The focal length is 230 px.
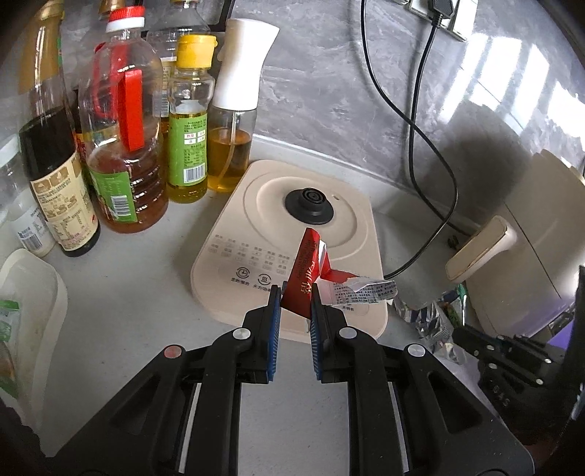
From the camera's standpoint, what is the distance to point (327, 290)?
0.129m

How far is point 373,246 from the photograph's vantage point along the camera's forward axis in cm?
23.5

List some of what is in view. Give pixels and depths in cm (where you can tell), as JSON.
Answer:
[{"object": "white bin", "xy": [33, 315]}, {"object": "black cable", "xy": [411, 153]}, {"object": "red wrapper", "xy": [305, 271], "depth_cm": 11.7}, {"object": "grey counter", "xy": [128, 311], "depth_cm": 14.4}, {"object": "white-capped oil sprayer", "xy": [234, 125], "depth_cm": 22.1}]

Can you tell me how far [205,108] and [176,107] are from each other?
1.21 inches

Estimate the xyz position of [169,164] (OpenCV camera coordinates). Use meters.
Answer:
(-0.130, -0.075, 0.205)

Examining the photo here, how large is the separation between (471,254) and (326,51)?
0.309 metres

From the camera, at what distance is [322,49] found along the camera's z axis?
0.201 m

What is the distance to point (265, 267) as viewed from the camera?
7.22 inches

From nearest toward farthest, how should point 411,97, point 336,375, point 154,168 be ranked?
point 336,375
point 154,168
point 411,97

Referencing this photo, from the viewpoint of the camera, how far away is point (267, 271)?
0.595 feet

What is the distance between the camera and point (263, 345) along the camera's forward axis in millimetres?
76

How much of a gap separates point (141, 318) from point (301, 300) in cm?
13.8

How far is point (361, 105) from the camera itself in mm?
245

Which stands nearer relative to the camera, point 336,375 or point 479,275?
point 336,375

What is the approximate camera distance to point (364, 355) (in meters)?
0.066

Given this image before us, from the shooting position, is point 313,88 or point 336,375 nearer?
point 336,375

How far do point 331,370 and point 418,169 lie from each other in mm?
321

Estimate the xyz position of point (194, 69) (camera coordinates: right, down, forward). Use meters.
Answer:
(-0.087, -0.148, 0.146)
